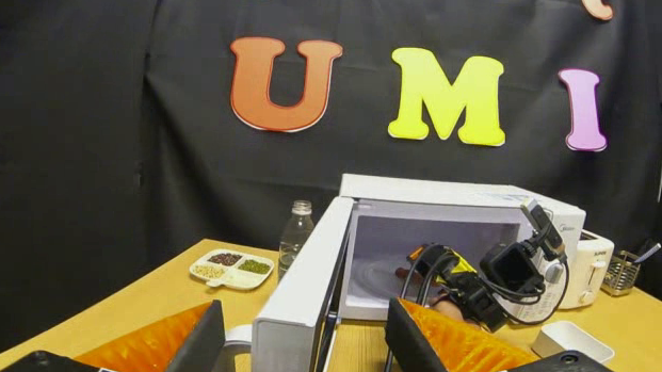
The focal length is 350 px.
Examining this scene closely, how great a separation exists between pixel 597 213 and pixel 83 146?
148.7 cm

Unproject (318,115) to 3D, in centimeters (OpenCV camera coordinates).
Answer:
(-3.3, -21.1, 88.4)

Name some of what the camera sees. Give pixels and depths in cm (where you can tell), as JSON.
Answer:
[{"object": "open microwave door", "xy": [290, 333]}, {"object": "desk", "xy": [173, 302], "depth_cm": 49.5}]

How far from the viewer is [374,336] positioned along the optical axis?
483 mm

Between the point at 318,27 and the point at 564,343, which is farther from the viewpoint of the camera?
the point at 318,27

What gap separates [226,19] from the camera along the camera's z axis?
0.836 meters

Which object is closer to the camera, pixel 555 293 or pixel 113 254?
pixel 555 293

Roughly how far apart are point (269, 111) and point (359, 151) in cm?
27.1

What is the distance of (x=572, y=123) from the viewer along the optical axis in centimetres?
83.1

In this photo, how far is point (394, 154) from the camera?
0.902m

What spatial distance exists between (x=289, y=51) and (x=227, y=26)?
0.205 metres

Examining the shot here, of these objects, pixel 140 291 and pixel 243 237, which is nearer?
pixel 140 291

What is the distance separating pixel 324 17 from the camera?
0.865 metres

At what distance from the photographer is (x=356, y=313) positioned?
20.96 inches

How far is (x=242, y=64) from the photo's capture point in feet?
2.802

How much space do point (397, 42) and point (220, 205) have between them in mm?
719

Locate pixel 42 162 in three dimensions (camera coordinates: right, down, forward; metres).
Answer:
(-0.630, -0.040, 0.547)

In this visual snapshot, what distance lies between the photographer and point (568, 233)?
439mm
